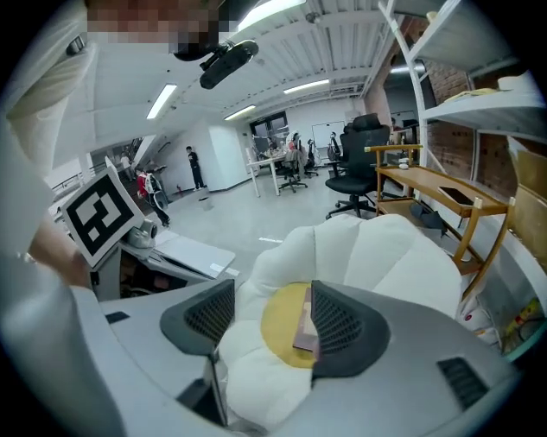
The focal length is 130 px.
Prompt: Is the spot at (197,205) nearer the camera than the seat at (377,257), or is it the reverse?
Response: the seat at (377,257)

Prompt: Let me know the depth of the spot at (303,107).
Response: 361.7 centimetres

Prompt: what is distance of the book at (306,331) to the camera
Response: 34.4 centimetres

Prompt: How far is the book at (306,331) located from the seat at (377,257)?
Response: 32.9 centimetres

